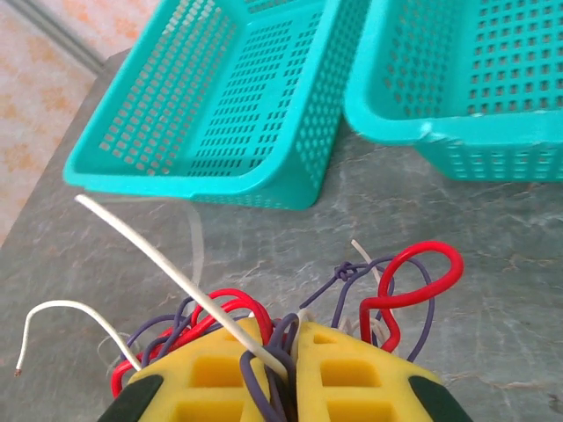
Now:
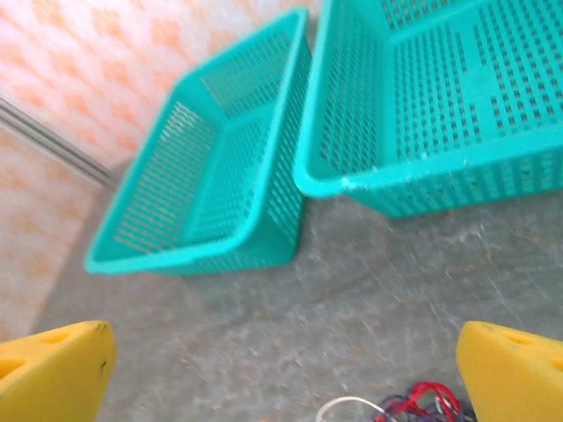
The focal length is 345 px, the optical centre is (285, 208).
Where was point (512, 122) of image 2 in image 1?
out of view
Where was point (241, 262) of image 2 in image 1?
[252, 201]
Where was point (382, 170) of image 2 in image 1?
[489, 121]
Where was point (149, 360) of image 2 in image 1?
[133, 287]
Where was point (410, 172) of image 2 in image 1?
[542, 131]
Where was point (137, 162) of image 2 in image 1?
[136, 53]
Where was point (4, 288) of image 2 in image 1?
out of view
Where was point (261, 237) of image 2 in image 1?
[283, 178]
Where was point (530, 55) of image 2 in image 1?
out of view
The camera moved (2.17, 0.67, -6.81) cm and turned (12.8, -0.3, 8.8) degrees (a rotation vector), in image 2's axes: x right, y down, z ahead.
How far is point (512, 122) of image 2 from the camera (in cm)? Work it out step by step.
Same point in image 1: out of view, so can't triangulate
Estimated depth ~ 30.1 cm
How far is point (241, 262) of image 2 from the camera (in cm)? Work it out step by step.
Same point in image 1: (252, 201)
Lens distortion: small
With the camera's turn undone = (252, 201) rotated by (-12.8, 0.3, -8.8) degrees = (258, 284)
Parallax in y = 284 - 262 = 22 px
Pixels from centre = 284 - 208 = 76 px
Depth = (focal length * move down - pixels from centre * move ahead) / parallax = (345 * 0.67 - 76 * (-6.81)) / 22 = (231.15 - (-517.56)) / 22 = 748.71 / 22 = 34.0 cm
